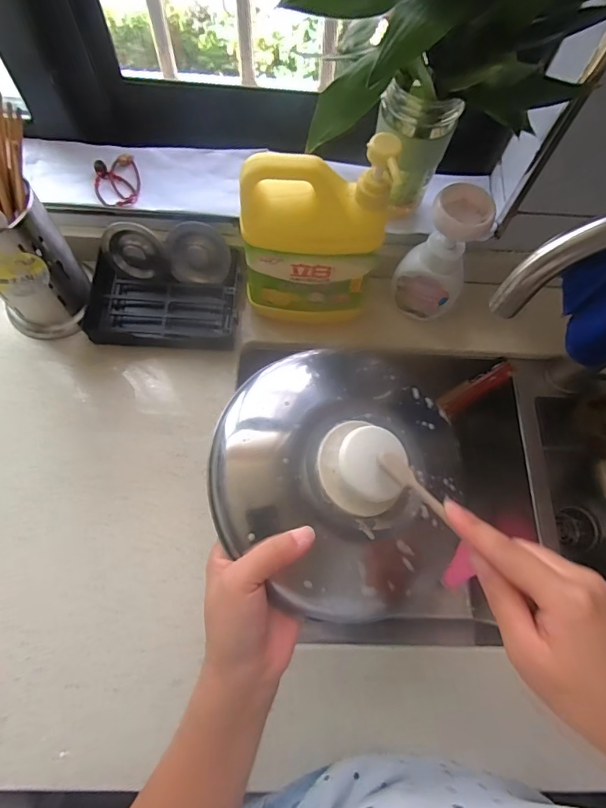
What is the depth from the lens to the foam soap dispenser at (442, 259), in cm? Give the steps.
Opposite edges: (476, 185), (410, 317)
Real size across the line of sight ~ 17.7 cm
Size in the image = sqrt((476 - 410)**2 + (317 - 185)**2) = 148 px
Focal length ~ 450 px
Depth = focal length * real size / size in the image = 450 * 17.7 / 148 = 53.8 cm
